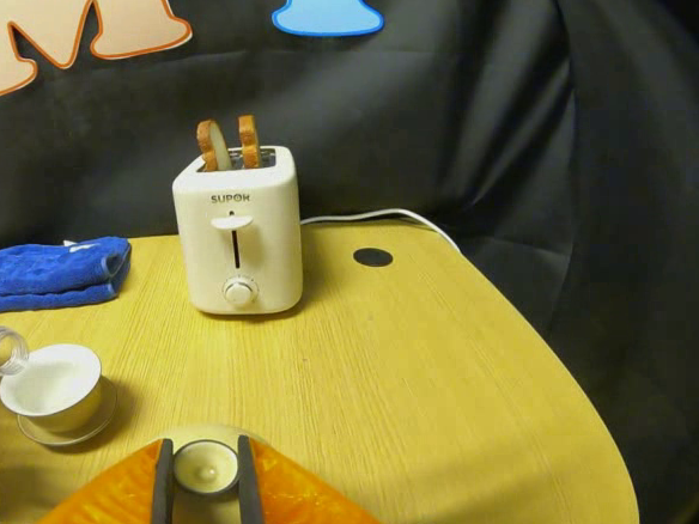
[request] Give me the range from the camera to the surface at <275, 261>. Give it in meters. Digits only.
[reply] 0.370
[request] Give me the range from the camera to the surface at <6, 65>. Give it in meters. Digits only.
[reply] 0.355
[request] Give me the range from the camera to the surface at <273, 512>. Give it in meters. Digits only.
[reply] 0.088
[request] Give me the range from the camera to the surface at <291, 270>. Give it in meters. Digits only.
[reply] 0.384
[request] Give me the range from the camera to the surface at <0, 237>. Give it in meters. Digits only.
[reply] 0.511
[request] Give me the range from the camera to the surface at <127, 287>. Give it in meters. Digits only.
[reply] 0.444
